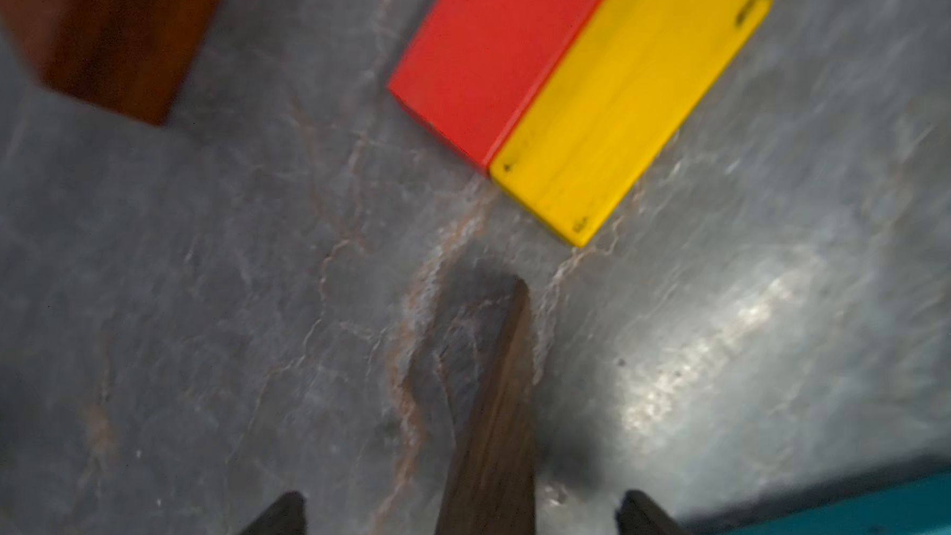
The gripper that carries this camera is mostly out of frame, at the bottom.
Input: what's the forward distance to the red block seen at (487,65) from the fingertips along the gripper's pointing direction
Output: ~3.3 cm.
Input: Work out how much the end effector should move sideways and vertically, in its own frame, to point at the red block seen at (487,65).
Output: Right 0.7 cm, then up 9.7 cm.
